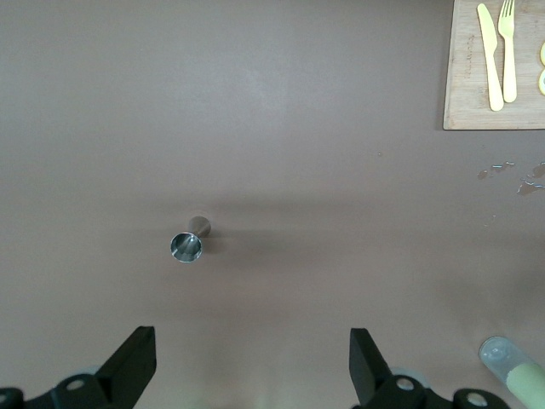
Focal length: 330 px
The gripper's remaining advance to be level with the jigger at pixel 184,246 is 38.0 cm.
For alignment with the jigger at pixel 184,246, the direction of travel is left.
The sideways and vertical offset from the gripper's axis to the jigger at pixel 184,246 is 14.1 cm to the left and 3.5 cm down.
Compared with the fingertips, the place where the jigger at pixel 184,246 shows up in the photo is higher.
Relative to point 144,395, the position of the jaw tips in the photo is higher.
